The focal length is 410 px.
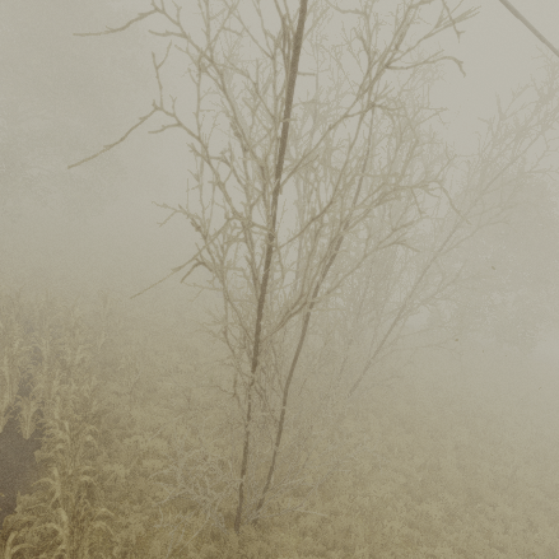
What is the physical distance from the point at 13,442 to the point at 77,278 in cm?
1227

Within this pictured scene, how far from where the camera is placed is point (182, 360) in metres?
15.4

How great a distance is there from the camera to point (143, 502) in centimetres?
843

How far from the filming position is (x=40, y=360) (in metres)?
13.7

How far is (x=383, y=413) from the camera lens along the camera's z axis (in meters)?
14.3

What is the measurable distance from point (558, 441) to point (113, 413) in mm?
16339

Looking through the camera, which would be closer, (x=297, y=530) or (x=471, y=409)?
(x=297, y=530)

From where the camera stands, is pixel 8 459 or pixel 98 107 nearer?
pixel 8 459

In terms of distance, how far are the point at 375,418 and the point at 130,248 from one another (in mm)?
22596

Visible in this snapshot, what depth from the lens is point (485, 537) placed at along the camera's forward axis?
383 inches

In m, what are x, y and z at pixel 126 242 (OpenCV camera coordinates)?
(-11.53, -2.63, 32.34)

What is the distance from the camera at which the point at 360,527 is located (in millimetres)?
8786

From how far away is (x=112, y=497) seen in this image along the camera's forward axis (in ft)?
28.2

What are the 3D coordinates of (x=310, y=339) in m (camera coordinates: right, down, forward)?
(1.58, 3.07, 20.13)

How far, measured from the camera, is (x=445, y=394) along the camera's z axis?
1765cm

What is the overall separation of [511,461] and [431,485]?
15.0 ft

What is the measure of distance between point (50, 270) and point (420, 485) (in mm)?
19871

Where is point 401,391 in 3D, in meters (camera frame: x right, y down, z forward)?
(5.06, 4.66, 16.12)

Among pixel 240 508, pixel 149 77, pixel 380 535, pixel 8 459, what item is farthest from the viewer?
pixel 149 77

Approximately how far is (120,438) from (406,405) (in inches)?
417

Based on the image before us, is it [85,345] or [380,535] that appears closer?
[380,535]

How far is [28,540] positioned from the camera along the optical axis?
7.03 metres

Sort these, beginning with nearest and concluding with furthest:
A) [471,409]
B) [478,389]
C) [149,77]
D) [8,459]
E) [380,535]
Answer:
[380,535] < [8,459] < [471,409] < [478,389] < [149,77]
